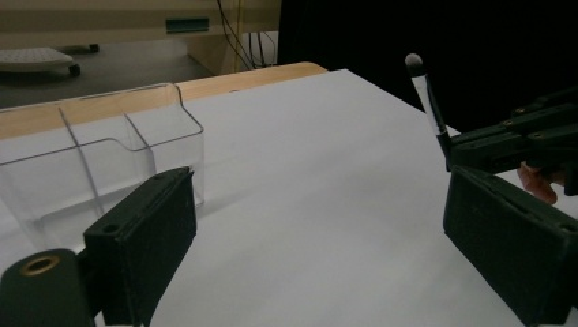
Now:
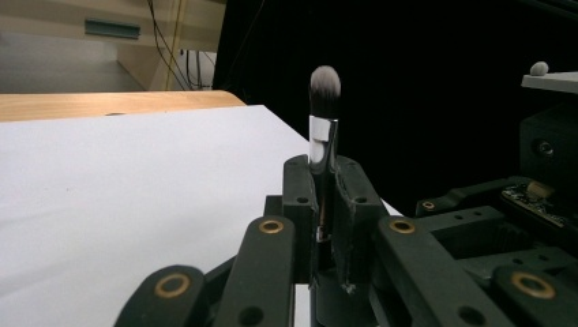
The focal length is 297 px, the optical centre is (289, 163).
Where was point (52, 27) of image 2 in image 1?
[142, 33]
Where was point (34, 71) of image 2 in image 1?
[129, 74]
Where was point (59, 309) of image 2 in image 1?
[261, 214]
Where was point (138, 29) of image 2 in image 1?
[207, 20]
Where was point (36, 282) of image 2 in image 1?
[241, 198]
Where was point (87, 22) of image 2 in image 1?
[168, 22]
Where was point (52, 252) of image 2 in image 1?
[241, 182]
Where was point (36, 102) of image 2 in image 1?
[180, 88]
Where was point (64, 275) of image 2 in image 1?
[255, 195]
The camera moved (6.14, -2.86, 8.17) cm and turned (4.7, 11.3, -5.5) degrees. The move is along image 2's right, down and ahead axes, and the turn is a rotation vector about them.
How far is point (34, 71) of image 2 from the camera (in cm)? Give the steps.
Same point in image 1: (129, 74)
Lens distortion: small
Without the rotation = (129, 74) rotated by (-4.7, -11.3, 5.5) degrees = (59, 70)
Shift in x = 59 - 34 = 25 px
Pixels from centre = 59 - 289 = -230 px
Depth = (focal length * move right - pixels from centre * move ahead) / shift = (297 * 6.14 - (-230) * 8.17) / 25 = (1823.58 - (-1879.1)) / 25 = 3702.68 / 25 = 148.1 cm
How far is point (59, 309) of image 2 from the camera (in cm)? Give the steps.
Same point in image 1: (261, 214)
Lens distortion: small
Without the rotation = (261, 214) rotated by (-4.7, -11.3, 5.5) degrees = (193, 236)
Shift in x = 193 - 59 = 134 px
Pixels from centre = 193 - 289 = -96 px
Depth = (focal length * move right - pixels from centre * move ahead) / shift = (297 * 6.14 - (-96) * 8.17) / 134 = (1823.58 - (-784.32)) / 134 = 2607.9 / 134 = 19.5 cm
